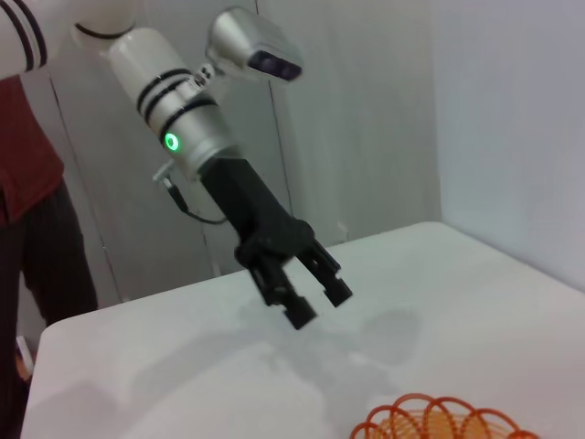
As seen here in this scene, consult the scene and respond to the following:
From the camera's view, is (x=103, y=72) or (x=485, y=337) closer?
(x=485, y=337)

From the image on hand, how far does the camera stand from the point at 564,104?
0.60 metres

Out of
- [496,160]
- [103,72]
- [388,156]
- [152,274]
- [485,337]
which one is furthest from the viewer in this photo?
[152,274]

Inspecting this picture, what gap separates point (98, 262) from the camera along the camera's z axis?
74.91 inches

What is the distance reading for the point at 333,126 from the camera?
5.083 ft

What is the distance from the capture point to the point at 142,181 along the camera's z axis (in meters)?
1.86

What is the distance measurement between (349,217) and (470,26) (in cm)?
95.0

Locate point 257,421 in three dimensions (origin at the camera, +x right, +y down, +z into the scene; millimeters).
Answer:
(-38, 182, 508)

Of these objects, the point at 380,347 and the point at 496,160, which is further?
the point at 496,160

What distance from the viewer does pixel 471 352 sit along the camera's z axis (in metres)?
0.56

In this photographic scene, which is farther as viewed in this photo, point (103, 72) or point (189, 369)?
point (103, 72)

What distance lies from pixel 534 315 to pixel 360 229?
0.97 m

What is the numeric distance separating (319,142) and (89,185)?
0.76 metres

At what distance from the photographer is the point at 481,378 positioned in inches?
20.73

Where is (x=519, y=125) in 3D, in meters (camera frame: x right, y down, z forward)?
(0.265, -0.114, 0.669)

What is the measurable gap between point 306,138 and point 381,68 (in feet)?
1.91

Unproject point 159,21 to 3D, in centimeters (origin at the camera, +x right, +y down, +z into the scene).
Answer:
(-44.4, -63.7, 178.0)

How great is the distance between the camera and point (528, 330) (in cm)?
58.9

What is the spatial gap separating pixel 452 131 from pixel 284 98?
3.716 feet

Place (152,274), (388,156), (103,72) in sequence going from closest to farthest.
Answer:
(388,156)
(103,72)
(152,274)

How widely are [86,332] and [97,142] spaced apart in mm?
1200

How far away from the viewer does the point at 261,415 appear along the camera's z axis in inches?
20.24

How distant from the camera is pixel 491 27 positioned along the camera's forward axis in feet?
2.21
